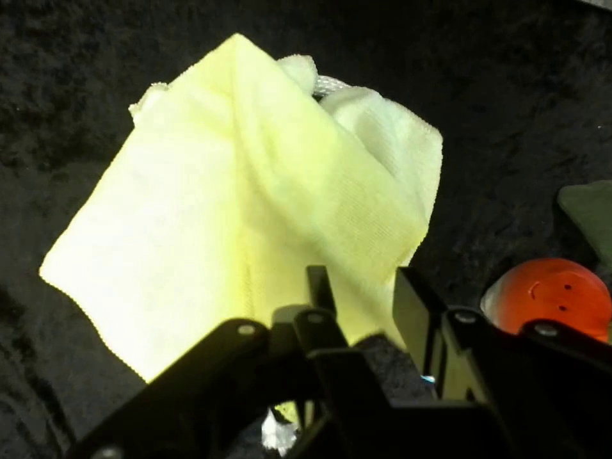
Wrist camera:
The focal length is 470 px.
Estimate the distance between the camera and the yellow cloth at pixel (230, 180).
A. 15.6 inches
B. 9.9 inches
B.
